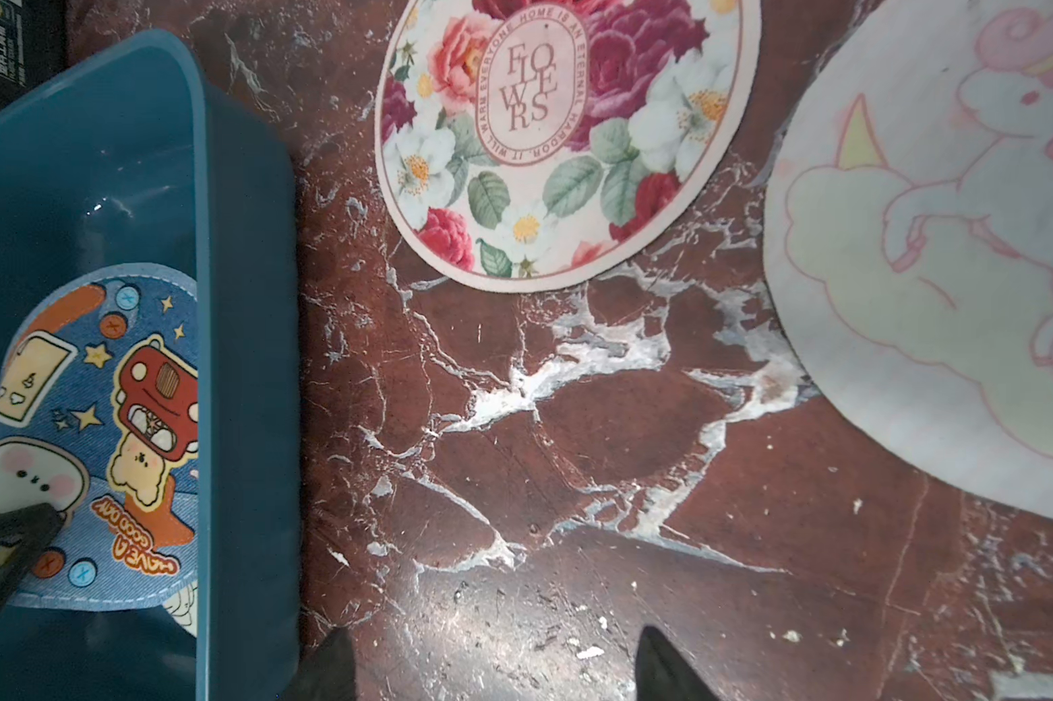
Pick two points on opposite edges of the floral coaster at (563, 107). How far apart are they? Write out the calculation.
True span: about 17.1 cm
Edges: (376, 143), (728, 143)
Span in the image = 728 - 376 = 352 px
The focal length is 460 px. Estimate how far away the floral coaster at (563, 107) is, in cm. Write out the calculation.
Depth = focal length * true span / span in the image = 460 * 17.1 / 352 = 22.3 cm
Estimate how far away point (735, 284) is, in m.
0.177
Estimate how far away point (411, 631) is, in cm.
23.6
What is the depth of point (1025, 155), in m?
0.143
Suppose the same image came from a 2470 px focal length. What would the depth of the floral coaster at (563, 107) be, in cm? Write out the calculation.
Depth = focal length * true span / span in the image = 2470 * 17.1 / 352 = 120.0 cm
